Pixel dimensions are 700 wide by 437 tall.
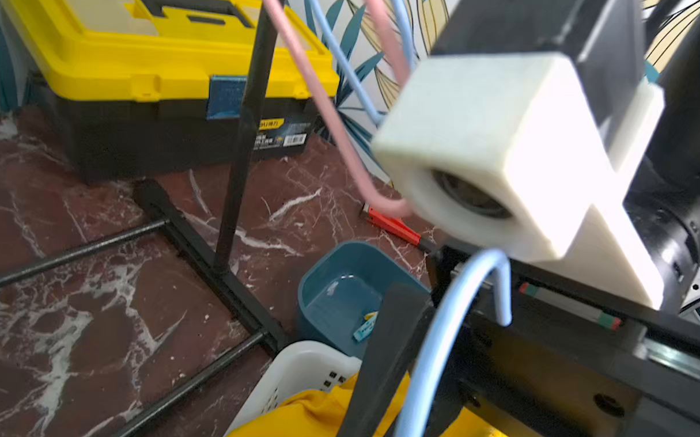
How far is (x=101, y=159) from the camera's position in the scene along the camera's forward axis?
0.521 m

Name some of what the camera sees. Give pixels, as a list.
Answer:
- light-blue hanger (419, 373)

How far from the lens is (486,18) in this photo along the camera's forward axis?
6.8 centimetres

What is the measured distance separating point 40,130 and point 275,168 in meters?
0.295

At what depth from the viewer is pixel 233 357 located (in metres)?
0.440

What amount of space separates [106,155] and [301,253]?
25.5 cm

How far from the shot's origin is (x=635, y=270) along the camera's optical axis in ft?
0.283

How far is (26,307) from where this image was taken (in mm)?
428

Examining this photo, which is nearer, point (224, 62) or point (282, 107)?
point (224, 62)

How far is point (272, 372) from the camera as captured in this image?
1.156 ft

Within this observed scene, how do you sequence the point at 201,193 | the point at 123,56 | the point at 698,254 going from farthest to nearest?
1. the point at 201,193
2. the point at 123,56
3. the point at 698,254

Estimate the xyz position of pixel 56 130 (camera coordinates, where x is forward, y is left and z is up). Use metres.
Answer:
(0.562, 0.359, 0.098)

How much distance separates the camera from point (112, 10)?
0.489 m

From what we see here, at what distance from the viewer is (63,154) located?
56.5 cm

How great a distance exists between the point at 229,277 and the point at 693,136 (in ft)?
1.544

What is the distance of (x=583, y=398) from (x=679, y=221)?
3.09 inches

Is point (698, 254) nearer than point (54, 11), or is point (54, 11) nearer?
point (698, 254)

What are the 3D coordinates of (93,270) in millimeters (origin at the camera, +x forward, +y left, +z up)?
(475, 276, -57)
